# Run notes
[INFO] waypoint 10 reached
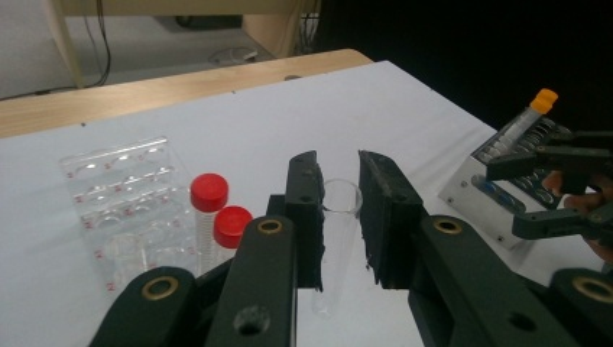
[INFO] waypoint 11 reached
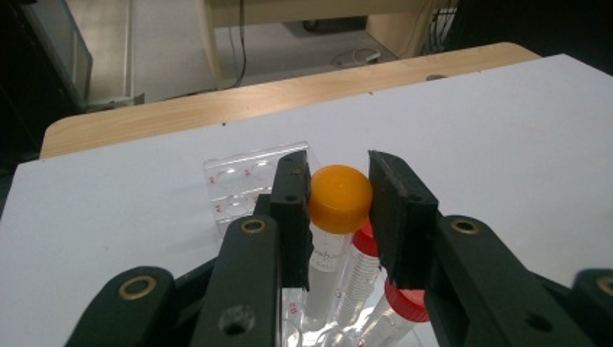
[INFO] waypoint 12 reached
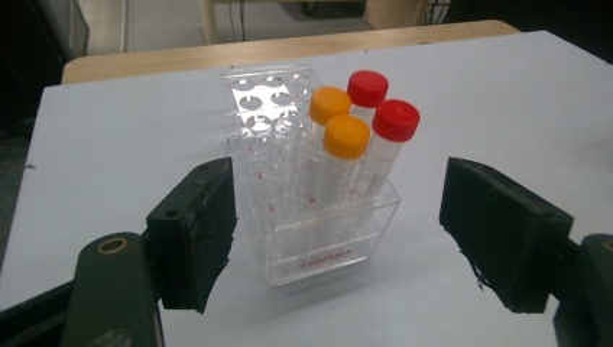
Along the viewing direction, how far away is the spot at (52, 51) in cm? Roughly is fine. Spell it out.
One hundred thirteen centimetres
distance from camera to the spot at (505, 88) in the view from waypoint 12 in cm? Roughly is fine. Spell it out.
Forty-three centimetres
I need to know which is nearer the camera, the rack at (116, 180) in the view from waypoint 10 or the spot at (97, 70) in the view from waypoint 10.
The rack at (116, 180) in the view from waypoint 10
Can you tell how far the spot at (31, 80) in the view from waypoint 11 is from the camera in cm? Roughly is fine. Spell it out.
One hundred five centimetres
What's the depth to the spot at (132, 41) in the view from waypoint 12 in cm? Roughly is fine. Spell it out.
One hundred seventy-seven centimetres
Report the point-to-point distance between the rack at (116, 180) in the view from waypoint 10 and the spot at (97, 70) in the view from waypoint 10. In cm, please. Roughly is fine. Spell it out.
One hundred sixty-three centimetres
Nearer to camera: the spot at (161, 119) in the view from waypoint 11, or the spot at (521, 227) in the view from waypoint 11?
The spot at (521, 227) in the view from waypoint 11
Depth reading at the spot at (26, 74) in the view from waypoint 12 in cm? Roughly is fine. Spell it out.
One hundred seven centimetres
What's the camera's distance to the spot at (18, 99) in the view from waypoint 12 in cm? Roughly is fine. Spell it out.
One hundred eight centimetres
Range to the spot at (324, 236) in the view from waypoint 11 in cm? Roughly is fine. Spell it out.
Ten centimetres
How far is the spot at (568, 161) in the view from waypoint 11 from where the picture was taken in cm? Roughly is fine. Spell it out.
Thirty-five centimetres
